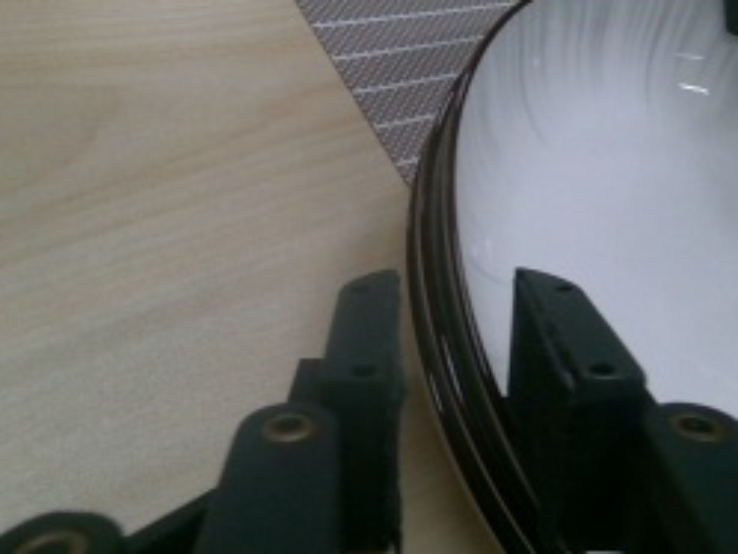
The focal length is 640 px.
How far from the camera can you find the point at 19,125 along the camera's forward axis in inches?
5.75

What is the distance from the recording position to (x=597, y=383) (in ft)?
0.224

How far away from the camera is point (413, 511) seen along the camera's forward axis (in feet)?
0.448

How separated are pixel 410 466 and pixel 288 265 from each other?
54mm

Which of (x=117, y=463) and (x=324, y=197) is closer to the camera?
(x=117, y=463)

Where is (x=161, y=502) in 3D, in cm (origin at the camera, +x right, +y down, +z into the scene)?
(-3.9, 4.2, 12.1)

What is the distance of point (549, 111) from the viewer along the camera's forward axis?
0.537 ft

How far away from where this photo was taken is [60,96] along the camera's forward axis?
15.3cm

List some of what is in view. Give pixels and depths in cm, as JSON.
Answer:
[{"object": "plate", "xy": [730, 253], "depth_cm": 18.7}]

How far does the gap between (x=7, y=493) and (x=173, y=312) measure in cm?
4.5

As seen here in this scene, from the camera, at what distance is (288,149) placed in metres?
0.168

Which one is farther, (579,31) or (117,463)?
(579,31)

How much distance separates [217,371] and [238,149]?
5.8 centimetres

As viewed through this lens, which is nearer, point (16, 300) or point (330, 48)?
point (16, 300)

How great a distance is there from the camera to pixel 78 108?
0.153 meters

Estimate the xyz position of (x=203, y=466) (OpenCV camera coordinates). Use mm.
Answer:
(-32, 37, 126)

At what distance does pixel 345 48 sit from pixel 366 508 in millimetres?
149

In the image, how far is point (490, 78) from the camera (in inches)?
5.53
